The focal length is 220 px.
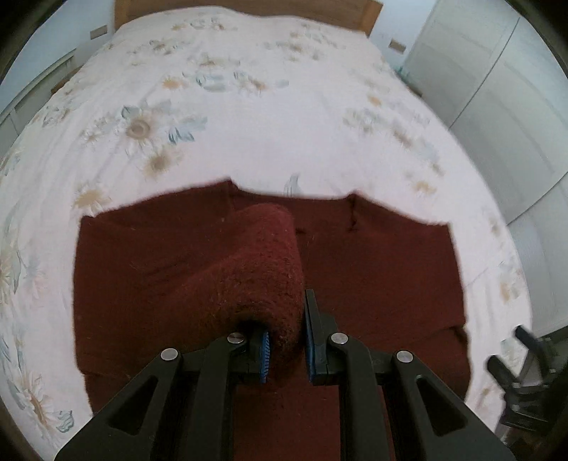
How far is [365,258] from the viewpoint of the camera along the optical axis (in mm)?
260

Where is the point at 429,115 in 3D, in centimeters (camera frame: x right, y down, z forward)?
(54.6, -48.1, 62.4)

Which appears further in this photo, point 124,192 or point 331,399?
point 124,192

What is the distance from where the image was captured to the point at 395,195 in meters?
0.351

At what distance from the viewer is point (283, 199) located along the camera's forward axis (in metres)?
0.285

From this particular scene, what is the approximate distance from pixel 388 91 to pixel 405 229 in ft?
2.162

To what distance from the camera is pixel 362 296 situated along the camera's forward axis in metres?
0.239

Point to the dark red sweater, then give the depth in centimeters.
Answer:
[373, 277], 25.2 centimeters

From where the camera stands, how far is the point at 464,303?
0.876 feet

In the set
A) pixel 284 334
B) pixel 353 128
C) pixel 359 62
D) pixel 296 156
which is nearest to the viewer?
pixel 284 334

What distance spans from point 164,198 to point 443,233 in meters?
0.426

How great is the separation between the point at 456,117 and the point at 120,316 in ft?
6.087

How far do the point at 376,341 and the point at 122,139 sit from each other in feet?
1.711

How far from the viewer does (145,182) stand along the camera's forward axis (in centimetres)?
26.2

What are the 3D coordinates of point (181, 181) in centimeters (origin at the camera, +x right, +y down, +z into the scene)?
(-15.2, -8.1, 27.4)

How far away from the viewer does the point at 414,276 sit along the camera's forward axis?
0.867 feet

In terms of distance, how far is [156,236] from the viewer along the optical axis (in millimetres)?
218

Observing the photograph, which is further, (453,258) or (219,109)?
(219,109)
